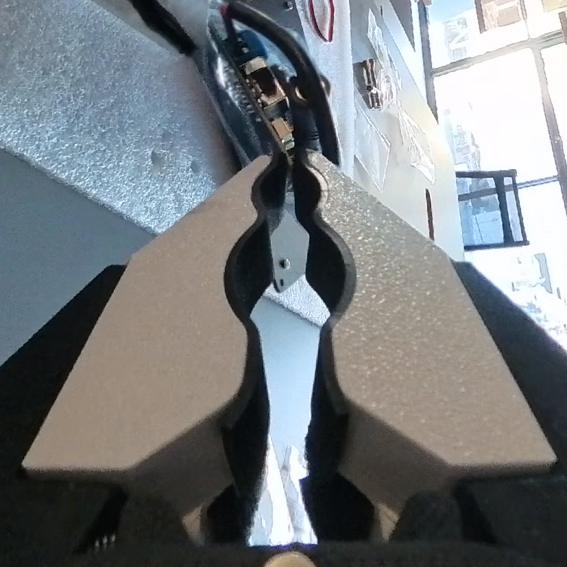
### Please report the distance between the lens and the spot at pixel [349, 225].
Around 10.4 cm.

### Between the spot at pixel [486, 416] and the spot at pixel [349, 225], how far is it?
Around 4.4 cm.

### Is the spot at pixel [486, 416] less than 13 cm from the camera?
Yes.

